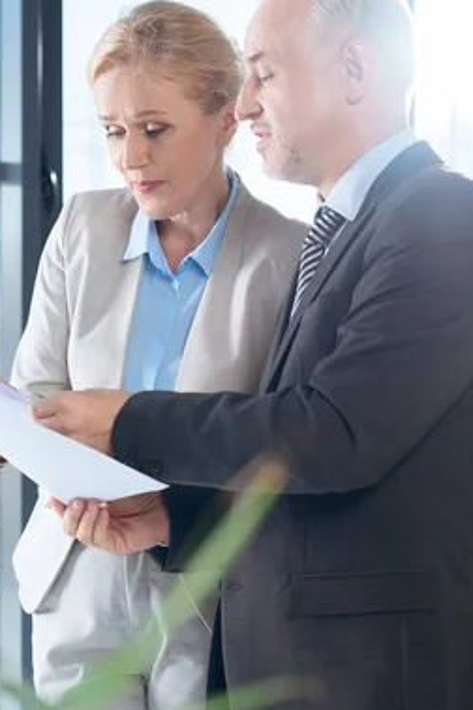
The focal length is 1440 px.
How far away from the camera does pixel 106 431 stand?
144 cm

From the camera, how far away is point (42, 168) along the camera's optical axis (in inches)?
133

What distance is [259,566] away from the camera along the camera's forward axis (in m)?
1.44

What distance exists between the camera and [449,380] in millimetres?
1368

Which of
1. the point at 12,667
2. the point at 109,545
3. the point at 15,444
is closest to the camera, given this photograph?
the point at 12,667

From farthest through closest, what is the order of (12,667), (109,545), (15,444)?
(109,545), (15,444), (12,667)

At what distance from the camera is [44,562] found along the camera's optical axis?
1940mm

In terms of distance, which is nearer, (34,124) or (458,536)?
(458,536)

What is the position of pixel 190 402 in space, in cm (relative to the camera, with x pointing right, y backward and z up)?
(-5, -143, -5)

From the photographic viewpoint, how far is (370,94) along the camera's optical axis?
1.58m

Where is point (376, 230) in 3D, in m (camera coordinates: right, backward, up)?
(0.14, -1.44, 0.12)

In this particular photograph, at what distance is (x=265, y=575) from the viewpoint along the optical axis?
4.68 ft

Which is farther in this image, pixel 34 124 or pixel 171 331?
pixel 34 124

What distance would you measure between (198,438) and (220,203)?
2.17 ft

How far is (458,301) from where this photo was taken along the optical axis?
53.9 inches

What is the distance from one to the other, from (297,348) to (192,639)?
0.53 metres

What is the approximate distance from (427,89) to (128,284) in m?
2.06

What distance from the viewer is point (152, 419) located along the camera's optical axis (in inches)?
56.1

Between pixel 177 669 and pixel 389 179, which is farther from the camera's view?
pixel 177 669

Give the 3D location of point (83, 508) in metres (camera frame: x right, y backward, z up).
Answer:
(-0.18, -1.66, -0.18)

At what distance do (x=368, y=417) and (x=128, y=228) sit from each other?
2.45 feet

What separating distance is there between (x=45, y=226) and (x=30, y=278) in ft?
0.44

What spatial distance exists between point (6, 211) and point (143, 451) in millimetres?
2064
